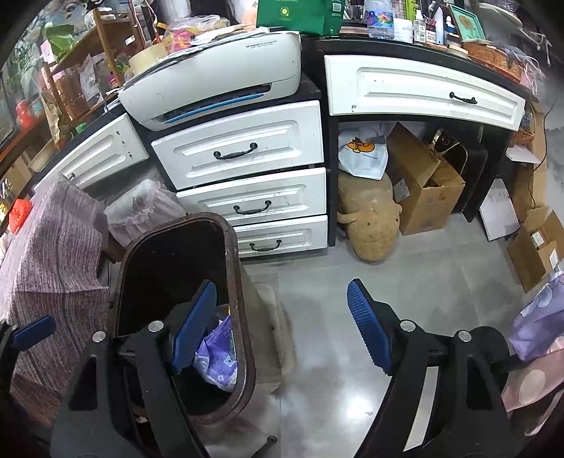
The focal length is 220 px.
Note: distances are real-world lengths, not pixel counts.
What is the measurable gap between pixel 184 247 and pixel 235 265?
15.7 cm

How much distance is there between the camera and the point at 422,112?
1.354 ft

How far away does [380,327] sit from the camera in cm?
7.6

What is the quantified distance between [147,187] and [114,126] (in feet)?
0.706

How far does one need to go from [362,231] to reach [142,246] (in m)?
0.639

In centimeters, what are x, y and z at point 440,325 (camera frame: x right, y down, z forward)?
(57.5, 35.5, 58.0)

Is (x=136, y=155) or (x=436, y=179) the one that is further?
(x=436, y=179)

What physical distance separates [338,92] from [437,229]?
797 mm

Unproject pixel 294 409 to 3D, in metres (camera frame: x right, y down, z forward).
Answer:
(0.037, 0.574, 0.507)

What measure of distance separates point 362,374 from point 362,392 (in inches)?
2.65

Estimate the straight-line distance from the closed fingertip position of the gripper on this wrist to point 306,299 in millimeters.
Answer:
671

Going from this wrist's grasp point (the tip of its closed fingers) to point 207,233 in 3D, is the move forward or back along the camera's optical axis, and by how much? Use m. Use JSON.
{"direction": "forward", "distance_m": 0.215}

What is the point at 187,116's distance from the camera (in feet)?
1.342

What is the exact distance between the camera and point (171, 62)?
0.926 feet

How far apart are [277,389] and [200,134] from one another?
772 mm

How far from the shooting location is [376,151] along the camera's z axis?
2.267 feet

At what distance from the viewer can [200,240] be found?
13.99 inches

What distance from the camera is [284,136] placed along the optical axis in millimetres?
481

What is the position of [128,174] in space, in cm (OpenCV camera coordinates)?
(-51.6, -17.9, 57.7)

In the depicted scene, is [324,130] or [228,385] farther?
[324,130]

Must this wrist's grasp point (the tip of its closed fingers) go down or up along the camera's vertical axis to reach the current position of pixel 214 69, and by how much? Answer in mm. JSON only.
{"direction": "up", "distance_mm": 334}

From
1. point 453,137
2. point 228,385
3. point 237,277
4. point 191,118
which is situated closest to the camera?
point 237,277

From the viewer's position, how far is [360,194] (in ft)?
2.340

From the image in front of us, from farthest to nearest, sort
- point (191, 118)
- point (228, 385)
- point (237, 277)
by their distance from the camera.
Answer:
point (191, 118) > point (228, 385) > point (237, 277)

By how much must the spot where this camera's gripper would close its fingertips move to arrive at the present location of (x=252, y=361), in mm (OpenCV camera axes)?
(-32, 97, 58)

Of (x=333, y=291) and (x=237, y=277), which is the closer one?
(x=237, y=277)

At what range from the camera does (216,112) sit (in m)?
0.427
